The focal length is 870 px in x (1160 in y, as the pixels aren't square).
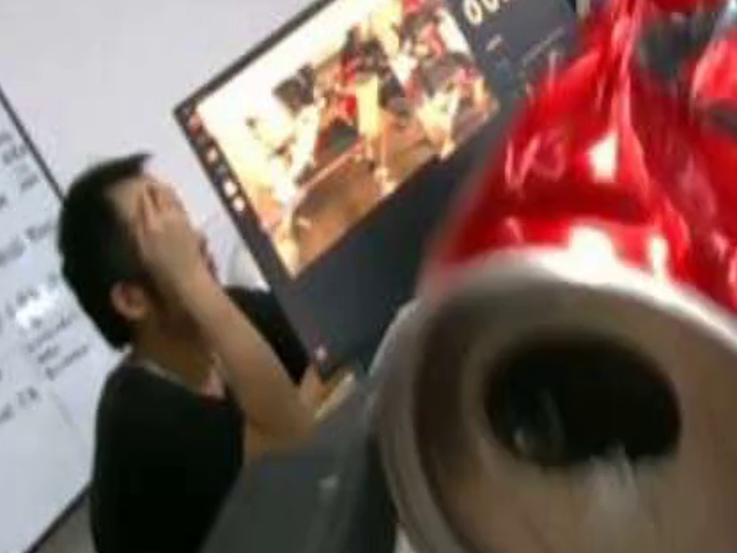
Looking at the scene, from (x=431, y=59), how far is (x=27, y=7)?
1.940 m

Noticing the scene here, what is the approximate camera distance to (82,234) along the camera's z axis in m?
1.505

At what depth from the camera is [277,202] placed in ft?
4.167

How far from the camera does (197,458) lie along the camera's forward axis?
1.528 m

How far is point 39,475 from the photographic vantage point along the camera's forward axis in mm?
2433

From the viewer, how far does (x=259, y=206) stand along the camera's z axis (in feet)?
4.150

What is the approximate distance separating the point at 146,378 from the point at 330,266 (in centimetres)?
45.0

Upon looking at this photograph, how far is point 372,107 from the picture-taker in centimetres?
130.2

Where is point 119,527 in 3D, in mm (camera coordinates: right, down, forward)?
(-419, 326, 1561)

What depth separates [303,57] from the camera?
128.7 cm

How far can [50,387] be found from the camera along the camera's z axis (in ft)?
8.280

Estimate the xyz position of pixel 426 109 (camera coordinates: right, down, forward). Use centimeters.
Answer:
(9.2, -18.8, 131.7)

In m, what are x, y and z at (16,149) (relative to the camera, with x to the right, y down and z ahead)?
(-0.968, -0.262, 2.651)

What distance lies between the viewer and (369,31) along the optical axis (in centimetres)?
130.7
